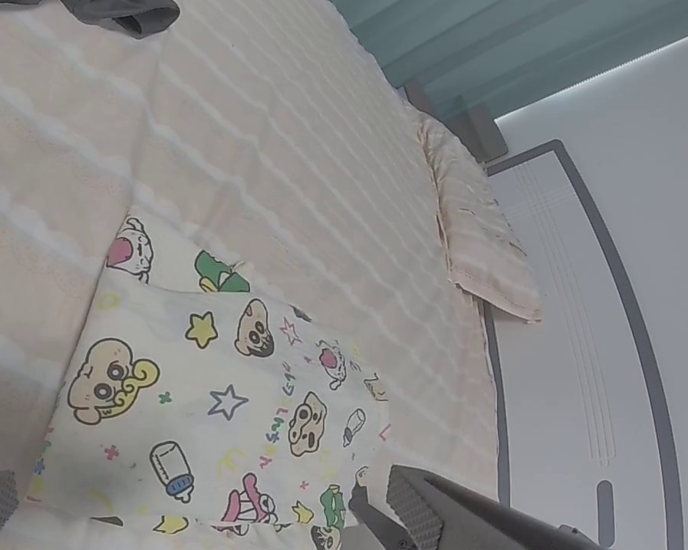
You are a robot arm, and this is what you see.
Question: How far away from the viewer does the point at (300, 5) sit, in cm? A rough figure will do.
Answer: The depth of the point at (300, 5) is 83 cm.

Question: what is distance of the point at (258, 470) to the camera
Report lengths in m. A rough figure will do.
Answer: From the lens, the point at (258, 470) is about 0.24 m away.

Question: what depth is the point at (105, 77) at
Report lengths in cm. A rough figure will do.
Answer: The point at (105, 77) has a depth from the camera of 26 cm.

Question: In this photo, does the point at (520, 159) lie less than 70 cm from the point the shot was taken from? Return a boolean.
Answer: False

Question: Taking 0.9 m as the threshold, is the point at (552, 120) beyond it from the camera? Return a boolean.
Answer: True

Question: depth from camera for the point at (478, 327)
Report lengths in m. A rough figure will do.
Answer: Along the camera's viewing axis, the point at (478, 327) is 1.13 m out.

